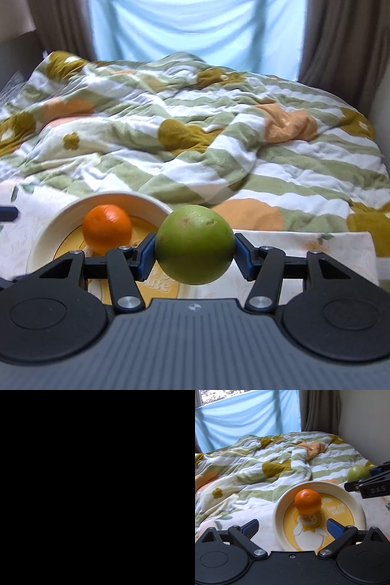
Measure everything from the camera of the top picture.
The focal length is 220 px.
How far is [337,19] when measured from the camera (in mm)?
627

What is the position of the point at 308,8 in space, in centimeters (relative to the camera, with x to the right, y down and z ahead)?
(55.5, -89.3, 68.6)

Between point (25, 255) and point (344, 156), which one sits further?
point (344, 156)

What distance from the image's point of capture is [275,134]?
63.0 cm

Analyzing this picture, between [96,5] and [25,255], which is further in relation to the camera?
[96,5]

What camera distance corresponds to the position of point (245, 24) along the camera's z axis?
0.944 metres

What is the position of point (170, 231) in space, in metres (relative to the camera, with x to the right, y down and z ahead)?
(-0.013, 0.019, 0.118)

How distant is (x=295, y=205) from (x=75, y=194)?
53.3 centimetres

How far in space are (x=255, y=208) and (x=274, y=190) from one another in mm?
104

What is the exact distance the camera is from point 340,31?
670 millimetres

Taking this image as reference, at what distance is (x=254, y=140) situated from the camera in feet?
1.951

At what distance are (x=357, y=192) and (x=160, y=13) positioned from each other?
132.8cm

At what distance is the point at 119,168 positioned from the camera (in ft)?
1.901

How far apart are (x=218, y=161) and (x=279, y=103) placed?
1.394ft

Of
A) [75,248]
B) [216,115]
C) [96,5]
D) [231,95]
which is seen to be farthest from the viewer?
[96,5]

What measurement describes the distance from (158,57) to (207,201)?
1.157 metres

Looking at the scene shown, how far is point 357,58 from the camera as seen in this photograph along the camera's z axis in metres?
0.739

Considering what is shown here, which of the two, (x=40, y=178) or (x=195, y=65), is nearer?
(x=40, y=178)

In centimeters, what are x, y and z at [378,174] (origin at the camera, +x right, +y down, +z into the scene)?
(56.7, -5.5, 51.8)

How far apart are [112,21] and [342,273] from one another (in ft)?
5.271

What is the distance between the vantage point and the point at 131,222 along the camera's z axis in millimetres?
264

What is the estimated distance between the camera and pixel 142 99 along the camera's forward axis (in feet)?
2.410

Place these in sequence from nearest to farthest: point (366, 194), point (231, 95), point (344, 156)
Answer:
point (366, 194) → point (344, 156) → point (231, 95)
